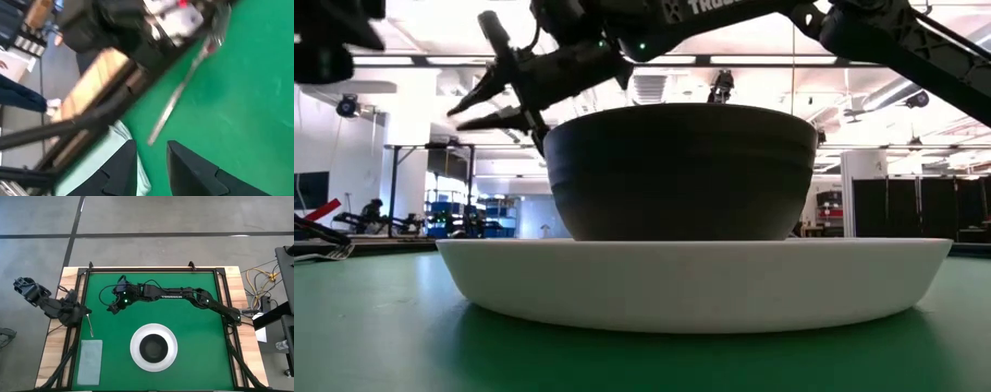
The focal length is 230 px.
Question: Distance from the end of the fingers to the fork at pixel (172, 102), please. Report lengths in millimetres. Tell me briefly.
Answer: Estimated at 202 mm.

